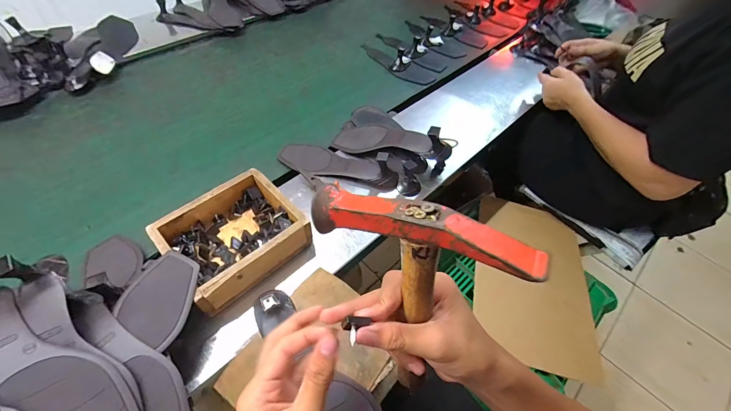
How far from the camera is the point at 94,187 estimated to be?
592mm

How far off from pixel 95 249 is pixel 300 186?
33.0cm

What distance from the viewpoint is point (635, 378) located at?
117.8 cm

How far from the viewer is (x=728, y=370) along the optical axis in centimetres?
124.9

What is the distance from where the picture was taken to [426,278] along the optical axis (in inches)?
8.83

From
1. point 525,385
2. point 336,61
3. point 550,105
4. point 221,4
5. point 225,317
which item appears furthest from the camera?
point 221,4

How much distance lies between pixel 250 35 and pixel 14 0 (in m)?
1.097

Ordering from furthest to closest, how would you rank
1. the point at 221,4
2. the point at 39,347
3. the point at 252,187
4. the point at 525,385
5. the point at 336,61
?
1. the point at 221,4
2. the point at 336,61
3. the point at 252,187
4. the point at 39,347
5. the point at 525,385

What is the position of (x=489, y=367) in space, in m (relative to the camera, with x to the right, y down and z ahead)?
(0.099, 0.130, 0.258)

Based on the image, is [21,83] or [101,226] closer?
[101,226]

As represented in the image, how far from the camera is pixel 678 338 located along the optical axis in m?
1.313

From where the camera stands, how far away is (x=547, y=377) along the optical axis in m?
0.617

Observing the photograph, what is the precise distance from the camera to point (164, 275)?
404 millimetres

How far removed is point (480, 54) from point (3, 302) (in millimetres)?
1129

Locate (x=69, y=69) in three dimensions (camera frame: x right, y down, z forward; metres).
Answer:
(-0.671, -0.309, 0.730)

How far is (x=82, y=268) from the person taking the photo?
0.480m

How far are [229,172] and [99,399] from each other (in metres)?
0.404

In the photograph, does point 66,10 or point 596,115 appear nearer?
point 596,115

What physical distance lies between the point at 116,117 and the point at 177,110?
0.120 m

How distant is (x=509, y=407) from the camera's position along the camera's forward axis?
0.291m

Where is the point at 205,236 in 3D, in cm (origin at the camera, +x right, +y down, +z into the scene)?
(-24.5, 4.7, 49.6)

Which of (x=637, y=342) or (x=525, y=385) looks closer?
(x=525, y=385)

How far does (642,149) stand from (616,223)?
0.375 meters
